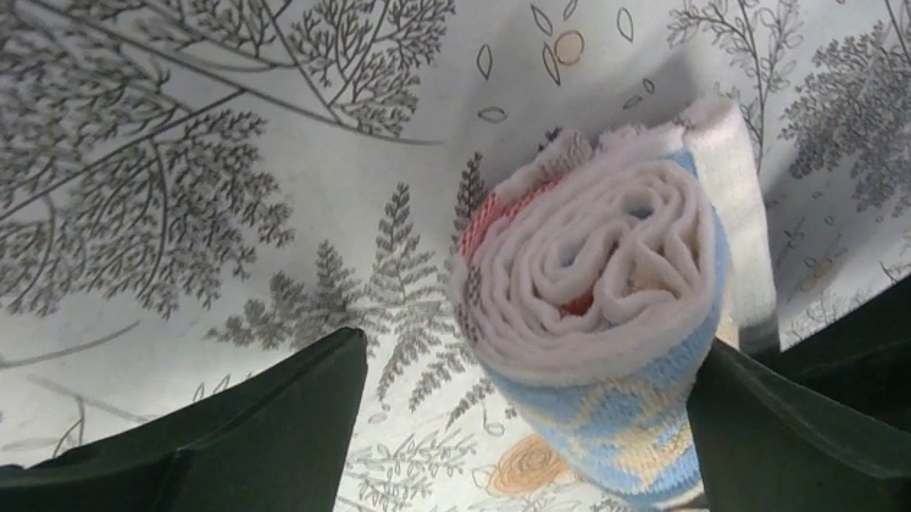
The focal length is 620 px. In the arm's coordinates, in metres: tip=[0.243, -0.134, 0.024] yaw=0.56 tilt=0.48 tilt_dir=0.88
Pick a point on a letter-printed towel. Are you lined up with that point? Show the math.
Letter-printed towel: pixel (596, 299)
Where the gripper would land: (521, 341)
Offset right in the picture ~ 0.008 m
Offset up in the picture ~ 0.027 m
Picture right, in the arm's axes = (cos(yaw), sin(yaw)) = (cos(0.56), sin(0.56)) = (0.847, 0.531)
Picture up, in the arm's axes = (-sin(yaw), cos(yaw)) = (-0.531, 0.847)
Move = offset right * picture right + offset up * picture up = 0.008 * (0.847, 0.531) + 0.027 * (-0.531, 0.847) = (-0.008, 0.027) m
Target = tip + move = (0.243, -0.134) + (-0.008, 0.027) = (0.235, -0.107) m
Distance to move = sqrt((-0.008)**2 + 0.027**2) = 0.028 m
Lined up (within 0.02 m)? 0.028 >= 0.02, so no
